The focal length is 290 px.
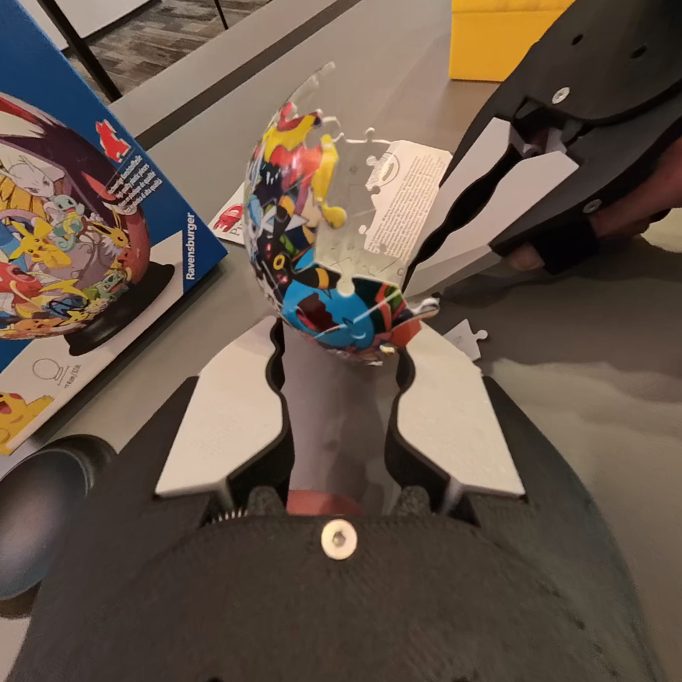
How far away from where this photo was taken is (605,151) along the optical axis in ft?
0.34

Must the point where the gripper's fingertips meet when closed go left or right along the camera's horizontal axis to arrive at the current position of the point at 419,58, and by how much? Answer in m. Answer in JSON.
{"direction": "right", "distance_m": 0.093}

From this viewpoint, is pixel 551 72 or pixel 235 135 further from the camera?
pixel 235 135

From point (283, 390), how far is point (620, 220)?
0.19 m

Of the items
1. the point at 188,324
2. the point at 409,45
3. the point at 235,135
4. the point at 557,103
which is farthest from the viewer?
the point at 409,45

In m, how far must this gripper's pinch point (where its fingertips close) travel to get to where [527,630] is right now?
0.12

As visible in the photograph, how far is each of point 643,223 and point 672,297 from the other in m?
0.05

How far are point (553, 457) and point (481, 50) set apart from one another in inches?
14.79

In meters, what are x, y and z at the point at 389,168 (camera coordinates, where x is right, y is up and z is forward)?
(0.043, 0.153, 0.253)

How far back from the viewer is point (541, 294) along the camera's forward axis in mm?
180

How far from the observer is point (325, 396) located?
175 millimetres

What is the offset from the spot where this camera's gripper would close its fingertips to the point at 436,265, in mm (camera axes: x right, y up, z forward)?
(53, 32, 18)

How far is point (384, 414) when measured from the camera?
0.16 metres

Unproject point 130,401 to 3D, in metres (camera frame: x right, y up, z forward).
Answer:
(-0.145, -0.042, 0.196)

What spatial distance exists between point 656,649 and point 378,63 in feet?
1.71

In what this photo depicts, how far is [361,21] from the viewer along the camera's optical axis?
413 millimetres

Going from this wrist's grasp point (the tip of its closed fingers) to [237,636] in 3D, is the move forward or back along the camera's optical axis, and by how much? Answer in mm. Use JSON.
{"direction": "back", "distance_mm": 104}

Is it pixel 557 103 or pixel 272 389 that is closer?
pixel 272 389

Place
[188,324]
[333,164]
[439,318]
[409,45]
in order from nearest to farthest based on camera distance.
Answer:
[333,164], [439,318], [188,324], [409,45]

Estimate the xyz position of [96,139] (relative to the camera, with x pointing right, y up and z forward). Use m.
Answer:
(-0.132, 0.109, 0.155)

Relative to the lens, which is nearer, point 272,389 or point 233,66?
point 272,389

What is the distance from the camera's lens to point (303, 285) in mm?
86

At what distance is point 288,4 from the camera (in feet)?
1.63

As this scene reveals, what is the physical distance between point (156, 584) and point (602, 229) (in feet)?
0.64

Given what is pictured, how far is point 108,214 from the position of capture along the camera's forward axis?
16.9 cm

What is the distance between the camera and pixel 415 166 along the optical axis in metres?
0.25

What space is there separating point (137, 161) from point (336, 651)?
23.1 cm
